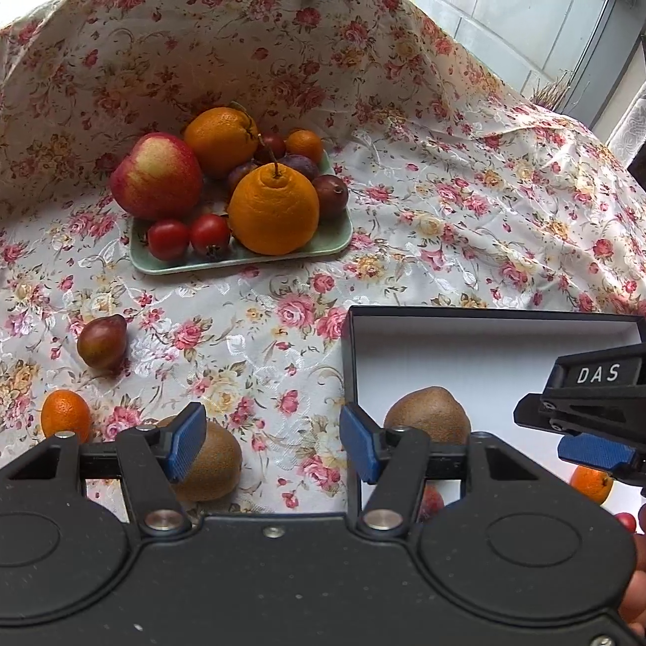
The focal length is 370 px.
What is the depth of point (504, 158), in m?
0.350
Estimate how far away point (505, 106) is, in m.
0.374
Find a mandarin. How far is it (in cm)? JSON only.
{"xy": [223, 135], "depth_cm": 26.7}
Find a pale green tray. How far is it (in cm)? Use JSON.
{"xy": [334, 236], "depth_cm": 28.7}
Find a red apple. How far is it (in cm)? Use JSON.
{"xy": [157, 182], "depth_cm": 24.2}
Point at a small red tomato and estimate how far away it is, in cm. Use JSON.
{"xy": [168, 236], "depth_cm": 26.1}
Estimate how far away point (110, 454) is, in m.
0.090
